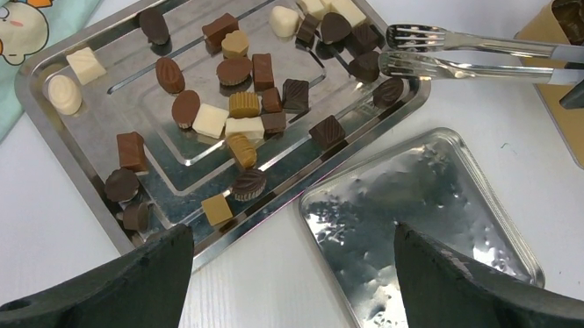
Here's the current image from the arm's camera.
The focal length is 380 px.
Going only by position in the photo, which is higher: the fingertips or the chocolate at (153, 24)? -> the chocolate at (153, 24)
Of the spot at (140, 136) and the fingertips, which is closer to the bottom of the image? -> the fingertips
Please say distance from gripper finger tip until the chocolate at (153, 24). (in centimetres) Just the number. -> 31.8
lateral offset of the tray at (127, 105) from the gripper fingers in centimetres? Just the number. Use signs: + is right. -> -16.0
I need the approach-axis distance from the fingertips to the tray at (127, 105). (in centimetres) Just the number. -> 20.8
